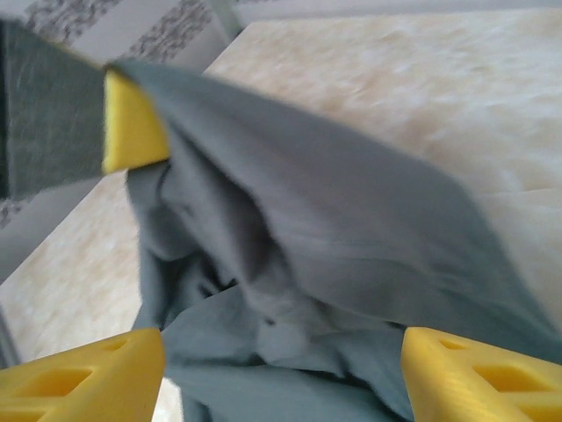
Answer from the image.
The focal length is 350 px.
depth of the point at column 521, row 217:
28.4 cm
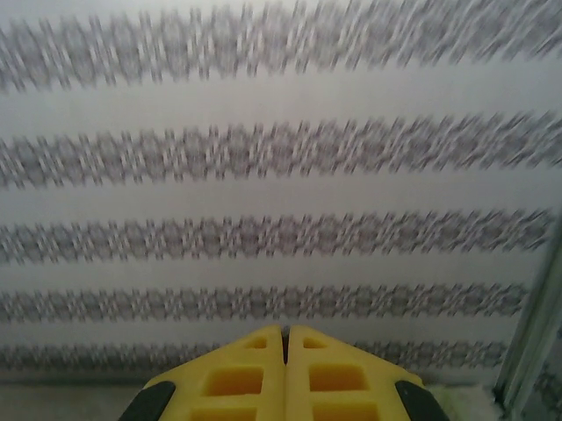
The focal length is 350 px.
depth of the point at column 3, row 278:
58.8 cm
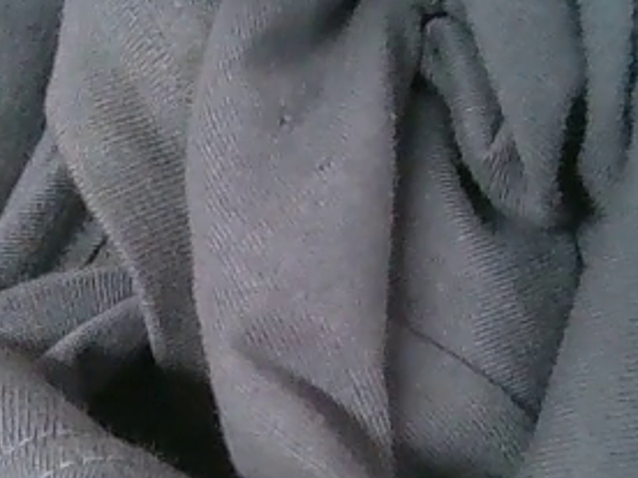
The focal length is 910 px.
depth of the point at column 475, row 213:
11.8 cm
